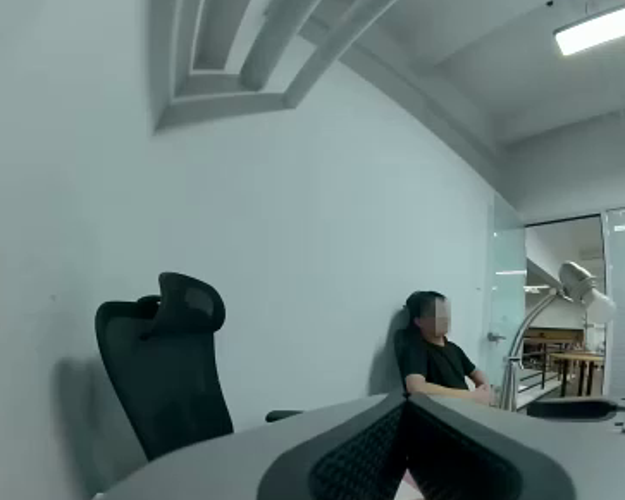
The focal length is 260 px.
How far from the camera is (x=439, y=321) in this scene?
1.231 m

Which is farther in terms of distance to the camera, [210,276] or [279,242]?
[279,242]

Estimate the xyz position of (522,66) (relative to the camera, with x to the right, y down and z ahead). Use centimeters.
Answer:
(182.0, -186.7, 167.8)

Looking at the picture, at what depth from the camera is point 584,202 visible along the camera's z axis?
1.739 m

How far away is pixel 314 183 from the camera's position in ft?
4.314

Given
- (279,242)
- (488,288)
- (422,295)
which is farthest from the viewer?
(488,288)

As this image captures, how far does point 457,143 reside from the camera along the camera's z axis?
218.8 cm

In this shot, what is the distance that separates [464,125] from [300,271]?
234.1 centimetres

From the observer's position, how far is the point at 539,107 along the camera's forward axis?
6.546ft

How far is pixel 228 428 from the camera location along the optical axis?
88.3cm

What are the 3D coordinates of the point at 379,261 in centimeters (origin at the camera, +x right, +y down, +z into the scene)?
(36.7, 6.1, 142.0)

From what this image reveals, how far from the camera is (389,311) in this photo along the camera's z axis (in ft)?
4.591

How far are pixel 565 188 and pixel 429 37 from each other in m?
2.165

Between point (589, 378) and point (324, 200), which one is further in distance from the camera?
point (589, 378)

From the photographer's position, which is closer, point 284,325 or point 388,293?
point 284,325

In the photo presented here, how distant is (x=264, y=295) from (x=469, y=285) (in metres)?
1.568

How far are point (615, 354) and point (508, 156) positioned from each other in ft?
8.994

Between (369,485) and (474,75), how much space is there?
310.7 cm

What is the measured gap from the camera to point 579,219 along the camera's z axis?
5.874ft

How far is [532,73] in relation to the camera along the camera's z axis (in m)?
1.682

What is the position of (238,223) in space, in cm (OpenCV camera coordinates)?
(-31.1, -11.1, 114.3)

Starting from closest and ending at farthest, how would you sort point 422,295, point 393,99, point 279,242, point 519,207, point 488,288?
point 279,242 → point 422,295 → point 393,99 → point 488,288 → point 519,207

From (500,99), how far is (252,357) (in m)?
3.259
